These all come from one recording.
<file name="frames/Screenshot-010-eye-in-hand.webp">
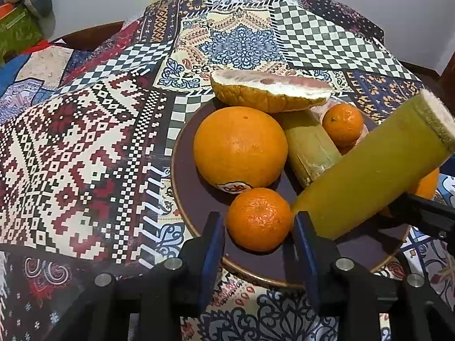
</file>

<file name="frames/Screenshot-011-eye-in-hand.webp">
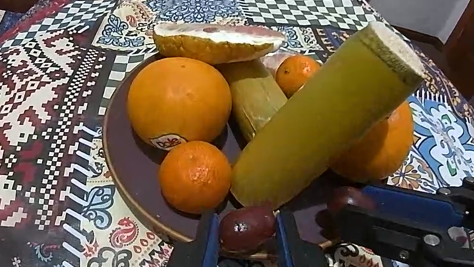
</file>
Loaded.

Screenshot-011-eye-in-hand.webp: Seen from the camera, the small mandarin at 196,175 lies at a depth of 0.14 metres.
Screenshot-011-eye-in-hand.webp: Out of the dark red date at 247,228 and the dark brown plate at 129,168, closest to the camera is the dark red date.
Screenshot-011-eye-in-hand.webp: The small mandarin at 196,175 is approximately 0.04 metres in width.
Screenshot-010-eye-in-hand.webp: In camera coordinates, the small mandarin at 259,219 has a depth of 0.13 metres.
